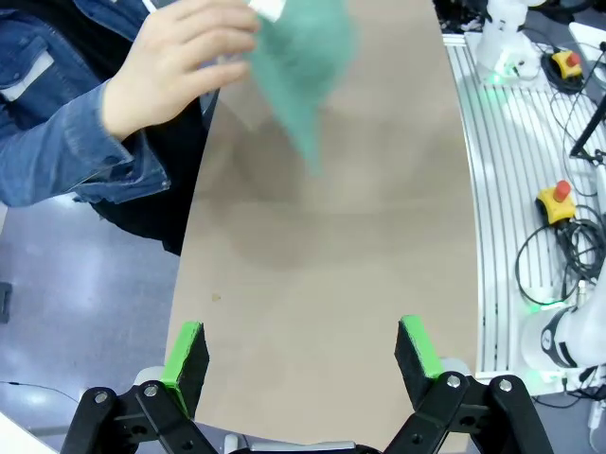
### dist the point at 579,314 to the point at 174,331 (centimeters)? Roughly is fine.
76 centimeters

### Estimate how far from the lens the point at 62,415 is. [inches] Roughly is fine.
63 inches

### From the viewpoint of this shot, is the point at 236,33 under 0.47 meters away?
yes

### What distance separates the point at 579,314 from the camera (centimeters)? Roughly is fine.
42 centimeters

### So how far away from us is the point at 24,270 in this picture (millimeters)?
2064 millimeters

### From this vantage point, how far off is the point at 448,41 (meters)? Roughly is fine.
0.92 meters

